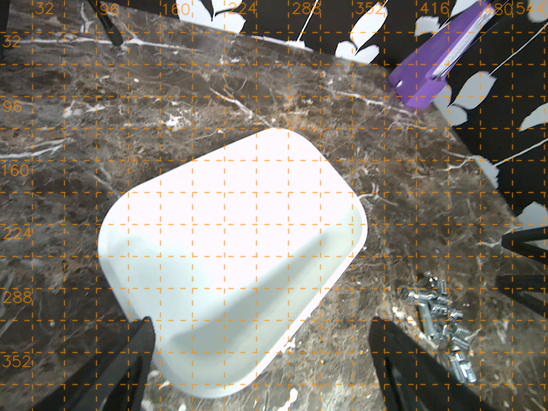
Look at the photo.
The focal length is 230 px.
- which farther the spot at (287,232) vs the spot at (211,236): the spot at (287,232)
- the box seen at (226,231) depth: 0.262 meters
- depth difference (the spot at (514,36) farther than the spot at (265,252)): 0.301 meters
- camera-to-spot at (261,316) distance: 0.238 meters
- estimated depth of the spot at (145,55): 0.343 meters
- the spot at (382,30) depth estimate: 0.578 meters
